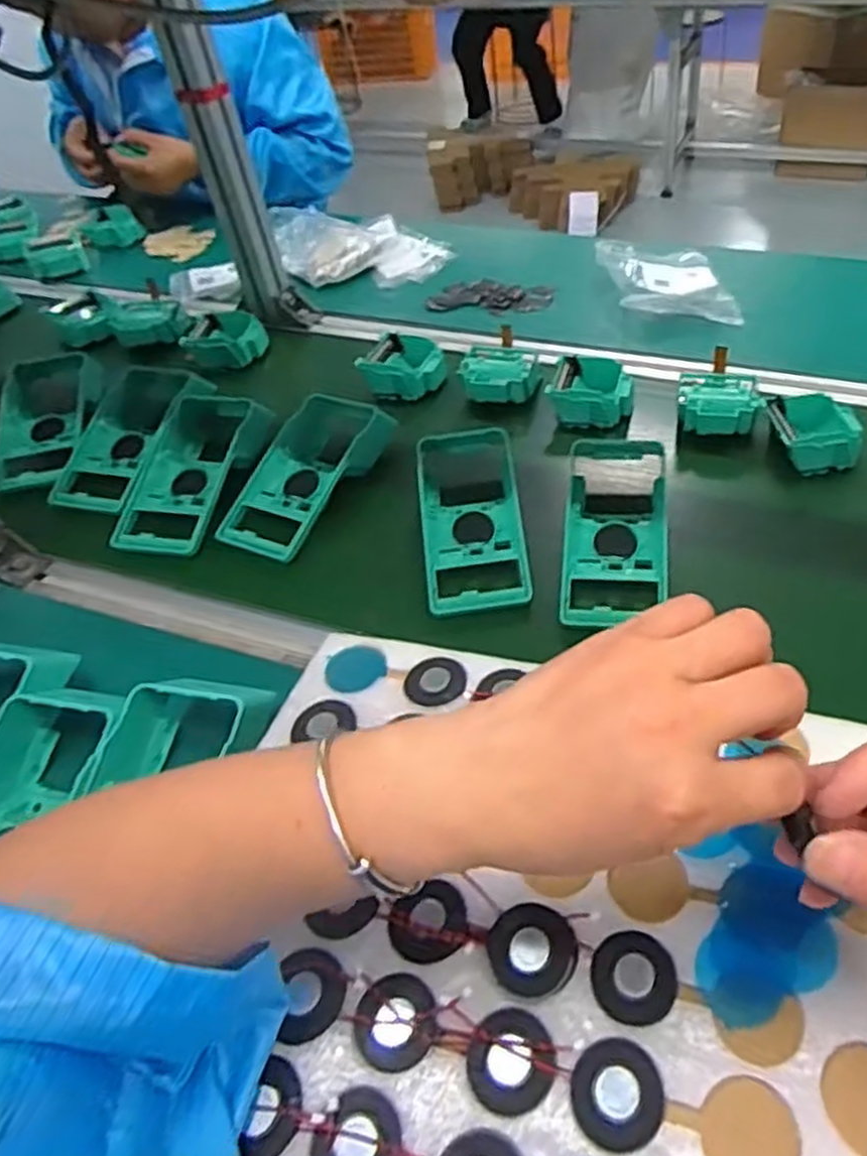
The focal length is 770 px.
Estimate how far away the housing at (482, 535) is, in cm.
65.0
